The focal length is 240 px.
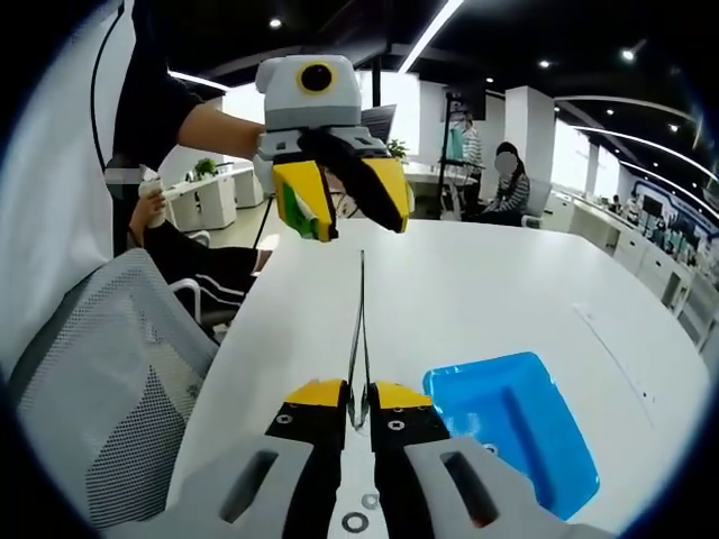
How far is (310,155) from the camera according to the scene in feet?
0.384

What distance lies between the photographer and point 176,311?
206mm

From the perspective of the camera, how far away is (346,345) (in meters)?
0.267

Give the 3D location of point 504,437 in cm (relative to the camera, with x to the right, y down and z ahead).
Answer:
(13.2, 15.0, 14.9)

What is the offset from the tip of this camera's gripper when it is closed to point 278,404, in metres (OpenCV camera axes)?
(-0.084, 0.063, 0.067)

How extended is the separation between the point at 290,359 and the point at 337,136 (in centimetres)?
22.4

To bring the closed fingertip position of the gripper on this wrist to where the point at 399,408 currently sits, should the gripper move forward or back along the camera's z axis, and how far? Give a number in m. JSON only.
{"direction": "back", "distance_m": 0.045}

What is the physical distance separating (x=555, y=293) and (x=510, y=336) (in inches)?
7.95

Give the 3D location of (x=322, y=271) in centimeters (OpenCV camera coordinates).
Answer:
(-6.8, -0.6, 41.6)

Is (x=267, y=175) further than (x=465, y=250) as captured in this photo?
No

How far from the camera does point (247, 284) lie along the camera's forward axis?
78.6 cm

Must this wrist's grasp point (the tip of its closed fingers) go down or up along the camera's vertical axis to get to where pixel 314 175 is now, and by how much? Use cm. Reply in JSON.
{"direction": "up", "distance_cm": 11.0}

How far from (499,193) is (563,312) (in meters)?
1.969

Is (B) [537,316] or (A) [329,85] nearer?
(A) [329,85]

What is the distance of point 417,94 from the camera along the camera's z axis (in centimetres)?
331.2

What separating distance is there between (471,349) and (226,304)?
0.761 m

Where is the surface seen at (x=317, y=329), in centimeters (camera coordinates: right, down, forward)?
(-5.5, 6.9, 28.8)

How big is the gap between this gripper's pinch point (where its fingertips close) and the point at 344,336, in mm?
157

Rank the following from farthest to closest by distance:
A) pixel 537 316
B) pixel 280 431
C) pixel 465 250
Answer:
pixel 465 250 > pixel 537 316 > pixel 280 431

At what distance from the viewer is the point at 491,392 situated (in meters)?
0.190

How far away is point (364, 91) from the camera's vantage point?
3256mm

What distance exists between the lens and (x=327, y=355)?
0.252m

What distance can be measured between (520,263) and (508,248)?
79mm

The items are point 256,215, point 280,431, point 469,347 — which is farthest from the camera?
point 256,215

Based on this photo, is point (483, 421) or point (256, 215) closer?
point (483, 421)

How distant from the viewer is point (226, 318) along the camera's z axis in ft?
2.350

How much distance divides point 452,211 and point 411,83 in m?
3.015
